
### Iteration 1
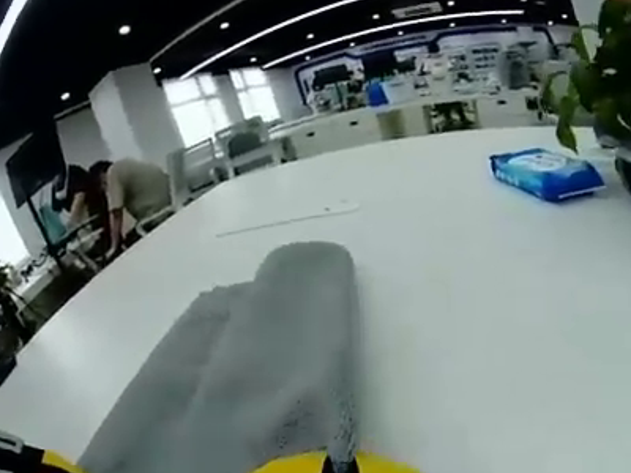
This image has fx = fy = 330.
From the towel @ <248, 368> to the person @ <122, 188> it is 2062 mm.
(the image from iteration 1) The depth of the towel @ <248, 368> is 222 mm.
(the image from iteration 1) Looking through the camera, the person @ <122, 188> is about 1861 mm away.

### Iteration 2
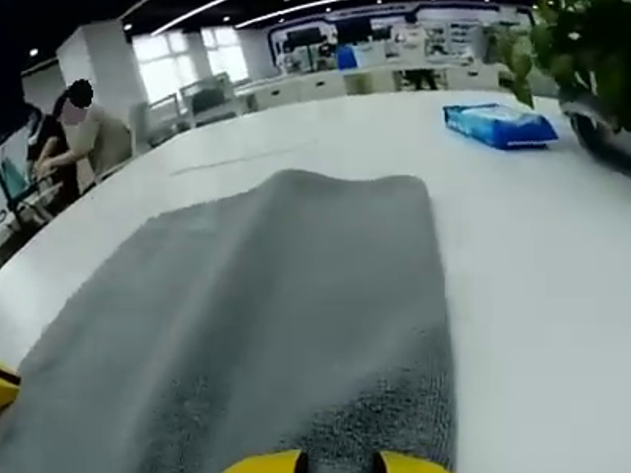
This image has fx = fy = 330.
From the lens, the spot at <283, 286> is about 183 mm away.
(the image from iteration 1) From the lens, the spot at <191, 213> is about 989 mm away.
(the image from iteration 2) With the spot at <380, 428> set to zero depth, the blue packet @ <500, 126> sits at 278 mm.
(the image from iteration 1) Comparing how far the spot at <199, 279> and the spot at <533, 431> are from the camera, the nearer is the spot at <533, 431>.
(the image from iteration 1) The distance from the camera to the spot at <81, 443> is 216 mm.
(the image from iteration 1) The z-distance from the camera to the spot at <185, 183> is 2119 mm.
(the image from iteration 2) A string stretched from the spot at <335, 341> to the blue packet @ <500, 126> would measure 387 mm.
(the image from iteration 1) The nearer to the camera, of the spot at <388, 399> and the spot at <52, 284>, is the spot at <388, 399>.
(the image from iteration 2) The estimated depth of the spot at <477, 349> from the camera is 141 mm.
